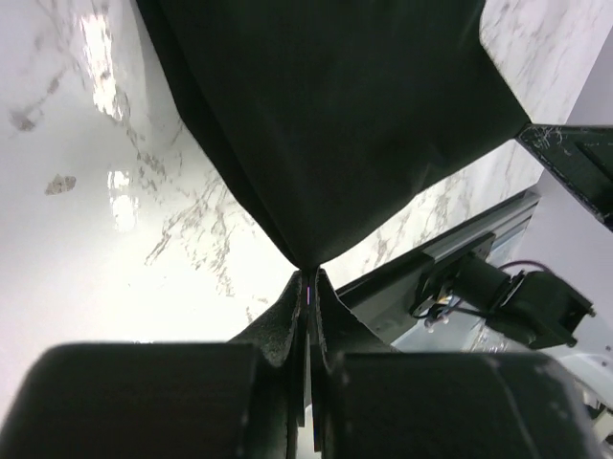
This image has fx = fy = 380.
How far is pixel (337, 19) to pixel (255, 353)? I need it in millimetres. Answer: Roughly 198 mm.
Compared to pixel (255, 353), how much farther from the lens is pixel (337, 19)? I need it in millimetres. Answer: Just about 156 mm.
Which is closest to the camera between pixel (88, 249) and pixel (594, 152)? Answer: It looks like pixel (88, 249) is nearer.
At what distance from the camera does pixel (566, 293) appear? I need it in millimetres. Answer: Somewhere near 429 mm.
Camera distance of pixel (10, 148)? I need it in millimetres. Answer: The camera is 126 mm from pixel (10, 148).
